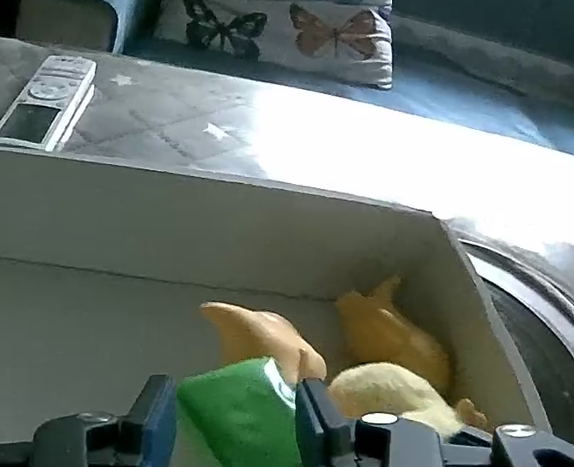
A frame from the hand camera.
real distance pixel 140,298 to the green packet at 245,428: 15.2 cm.
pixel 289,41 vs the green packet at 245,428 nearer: The green packet at 245,428.
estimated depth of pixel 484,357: 27.8 cm.
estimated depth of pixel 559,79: 188.2 cm.
